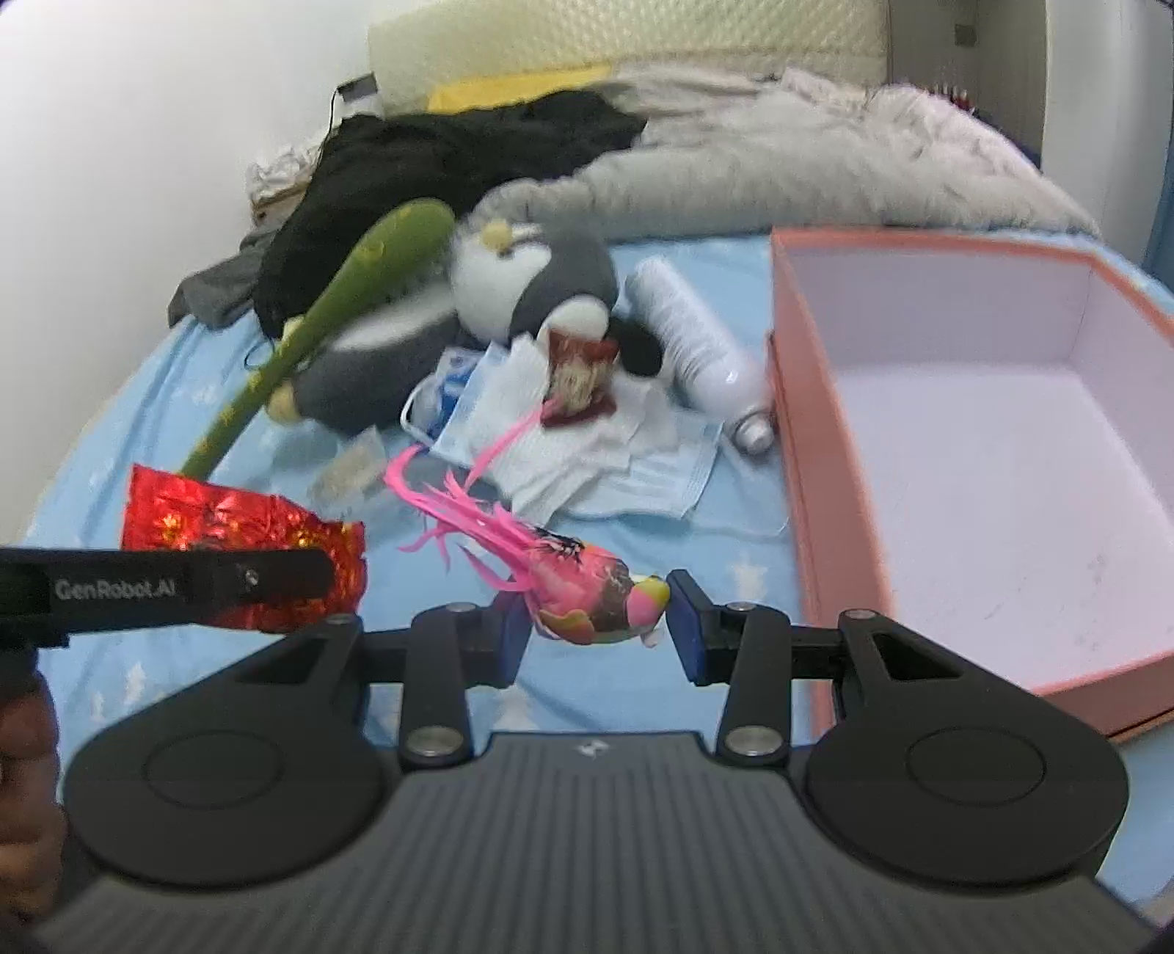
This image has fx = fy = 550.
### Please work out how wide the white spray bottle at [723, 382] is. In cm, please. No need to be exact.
roughly 5 centimetres

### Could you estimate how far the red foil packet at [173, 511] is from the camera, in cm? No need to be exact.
roughly 15 centimetres

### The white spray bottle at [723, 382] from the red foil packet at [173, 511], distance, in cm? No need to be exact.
roughly 31 centimetres

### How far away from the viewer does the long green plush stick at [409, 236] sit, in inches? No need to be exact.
roughly 15 inches

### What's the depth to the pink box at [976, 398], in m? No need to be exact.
roughly 0.35 metres

